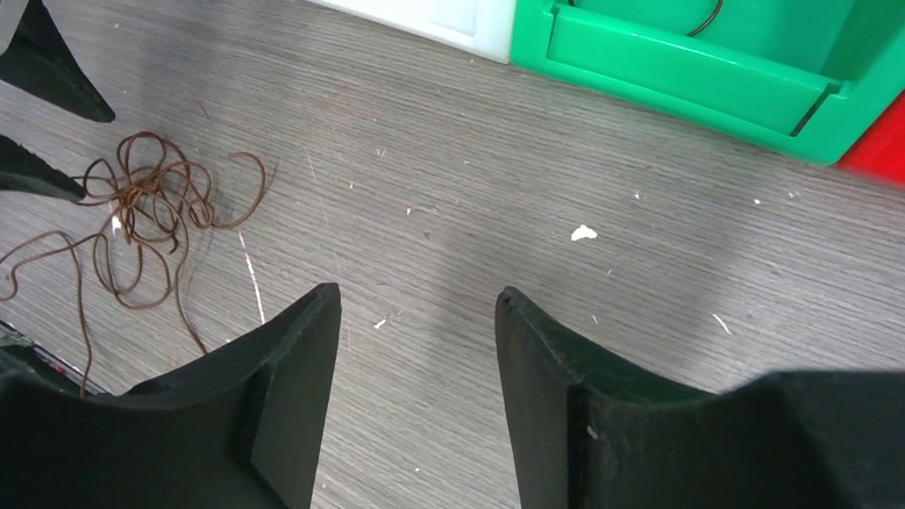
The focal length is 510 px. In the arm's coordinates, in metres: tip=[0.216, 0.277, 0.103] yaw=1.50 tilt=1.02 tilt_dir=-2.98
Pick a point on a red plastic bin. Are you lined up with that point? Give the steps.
Red plastic bin: pixel (884, 157)
Where the gripper would land if lowered straight down: (485, 293)
Gap right in the image ≈ 0.137 m
Gap up in the image ≈ 0.042 m
Image right, in the arm's axes = (cos(yaw), sin(yaw)) = (cos(1.50), sin(1.50)) = (0.071, 0.997)
Image up, in the arm's axes = (-sin(yaw), cos(yaw)) = (-0.997, 0.071)
Move = gap right · image right + gap up · image up = 0.137 · (0.071, 0.997) + 0.042 · (-0.997, 0.071) = (-0.032, 0.140) m
Goal = tip + move = (0.216, 0.277) + (-0.032, 0.140) = (0.184, 0.417) m
Length of the move = √((-0.032)² + 0.140²) = 0.144 m
Lined up (within 0.02 m)? 0.144 ≥ 0.02, so no
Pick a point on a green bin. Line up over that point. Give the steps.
Green bin: pixel (788, 76)
Where the gripper would land if lowered straight down: (485, 293)
Gap right in the image ≈ 0.111 m
Gap up in the image ≈ 0.069 m
Image right, in the arm's axes = (cos(yaw), sin(yaw)) = (cos(1.50), sin(1.50)) = (0.071, 0.997)
Image up, in the arm's axes = (-sin(yaw), cos(yaw)) = (-0.997, 0.071)
Move = gap right · image right + gap up · image up = 0.111 · (0.071, 0.997) + 0.069 · (-0.997, 0.071) = (-0.061, 0.116) m
Goal = tip + move = (0.216, 0.277) + (-0.061, 0.116) = (0.155, 0.393) m
Length of the move = √((-0.061)² + 0.116²) = 0.131 m
Lined up before the move (within 0.02 m)? 0.131 ≥ 0.02, so no
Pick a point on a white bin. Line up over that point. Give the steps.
White bin: pixel (449, 6)
Where the gripper would land if lowered straight down: (485, 293)
Gap right in the image ≈ -0.001 m
Gap up in the image ≈ 0.116 m
Image right, in the arm's axes = (cos(yaw), sin(yaw)) = (cos(1.50), sin(1.50)) = (0.071, 0.997)
Image up, in the arm's axes = (-sin(yaw), cos(yaw)) = (-0.997, 0.071)
Move = gap right · image right + gap up · image up = -0.001 · (0.071, 0.997) + 0.116 · (-0.997, 0.071) = (-0.116, 0.007) m
Goal = tip + move = (0.216, 0.277) + (-0.116, 0.007) = (0.100, 0.284) m
Length of the move = √((-0.116)² + 0.007²) = 0.116 m
Lined up before the move (within 0.02 m)? 0.116 ≥ 0.02, so no
